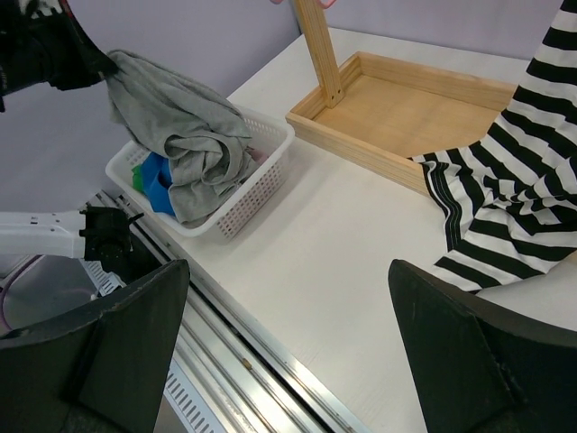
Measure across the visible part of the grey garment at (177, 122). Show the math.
Physical size ≈ 14.8 cm
Endpoints: (143, 145), (219, 96)
Size in pixels = √((219 − 143)² + (145 − 96)²) = 90 px
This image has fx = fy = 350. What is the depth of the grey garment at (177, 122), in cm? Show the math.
Distance = focal length × physical size ÷ size in pixels = 350 × 14.8 ÷ 90 = 57.6 cm
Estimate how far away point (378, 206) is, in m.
0.590
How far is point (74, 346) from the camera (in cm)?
7.1
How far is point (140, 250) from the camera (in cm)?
65.2
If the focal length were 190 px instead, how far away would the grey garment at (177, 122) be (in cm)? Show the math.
Distance = focal length × physical size ÷ size in pixels = 190 × 14.8 ÷ 90 = 31.2 cm
